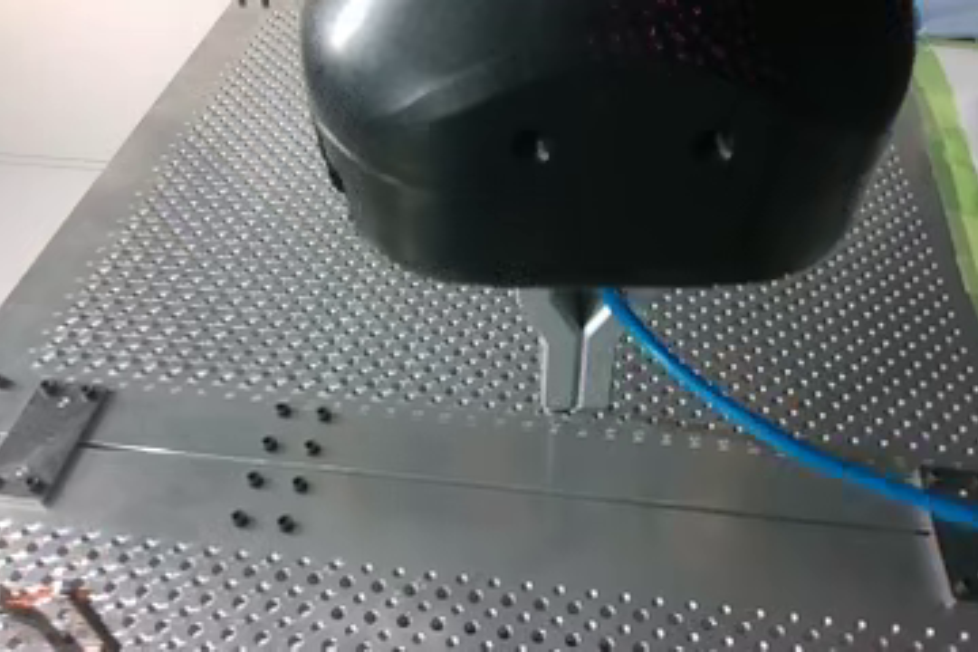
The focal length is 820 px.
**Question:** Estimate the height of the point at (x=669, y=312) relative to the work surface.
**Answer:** Its height is 0.0 cm.

